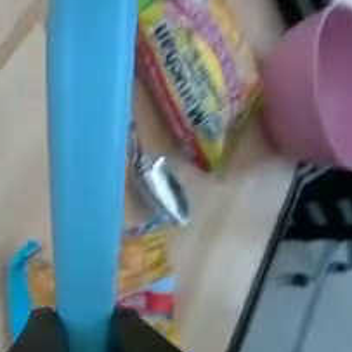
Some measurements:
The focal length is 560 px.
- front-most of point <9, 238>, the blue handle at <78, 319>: The blue handle at <78, 319>.
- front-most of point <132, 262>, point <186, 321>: Point <132, 262>.
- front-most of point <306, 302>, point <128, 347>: Point <128, 347>.
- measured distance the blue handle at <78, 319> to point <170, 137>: 14.7 in.
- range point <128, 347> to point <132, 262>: 10.5 in.
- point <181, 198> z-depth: 17.2 in.
